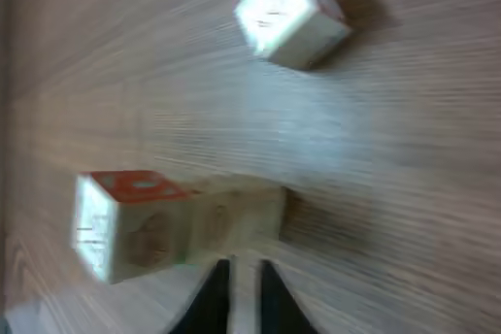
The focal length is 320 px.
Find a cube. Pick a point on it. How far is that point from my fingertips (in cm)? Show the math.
Where the fingertips would meet: at (243, 274), depth ≈ 9.5 cm
Cube: at (155, 222), depth ≈ 10.9 cm
Forward = object depth - fingertip depth = 10.9 - 9.5 = 1.4 cm
Right of the fingertips ≈ -3.0 cm
Down from the fingertips ≈ -1.3 cm
Distance = √(forward² + right² + down²) = √(1.4² + (-3.0)² + (-1.3)²) = 3.6 cm
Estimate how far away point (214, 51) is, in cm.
20.4
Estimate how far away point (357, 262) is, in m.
0.137
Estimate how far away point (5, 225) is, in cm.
74.0
